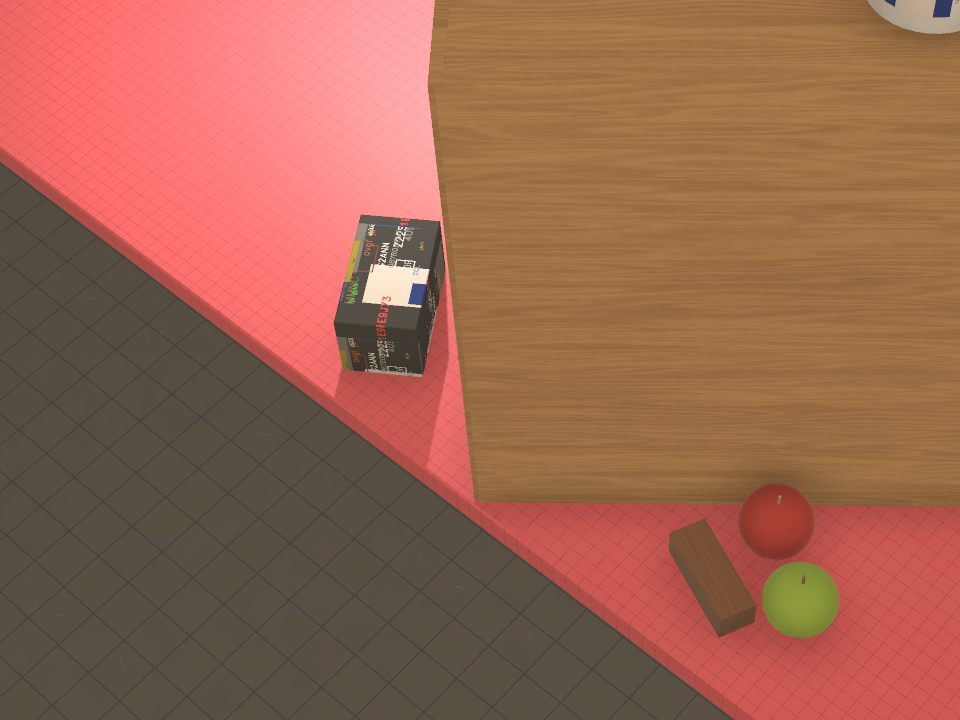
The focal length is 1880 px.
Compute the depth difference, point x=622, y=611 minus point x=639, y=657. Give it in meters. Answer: Estimated -0.77 metres.
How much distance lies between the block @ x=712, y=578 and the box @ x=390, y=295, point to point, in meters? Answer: Estimated: 0.38 metres.
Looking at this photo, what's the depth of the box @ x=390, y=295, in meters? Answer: 1.65 metres from the camera.
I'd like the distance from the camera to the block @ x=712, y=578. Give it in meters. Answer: About 1.51 metres.
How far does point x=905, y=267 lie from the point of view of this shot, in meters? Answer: Approximately 1.32 metres.
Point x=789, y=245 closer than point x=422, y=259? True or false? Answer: true
